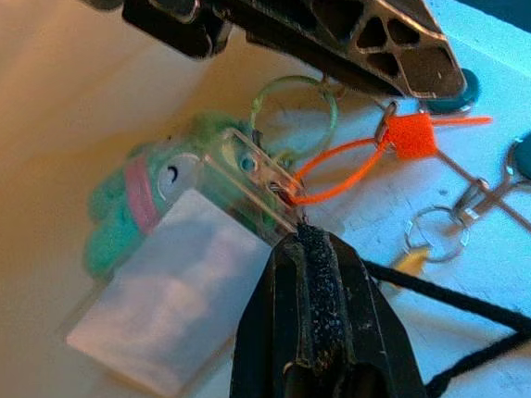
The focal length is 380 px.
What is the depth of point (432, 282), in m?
0.106
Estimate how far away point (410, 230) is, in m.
0.118
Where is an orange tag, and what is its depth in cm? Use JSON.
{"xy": [411, 136], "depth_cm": 12.4}
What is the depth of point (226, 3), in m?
0.096
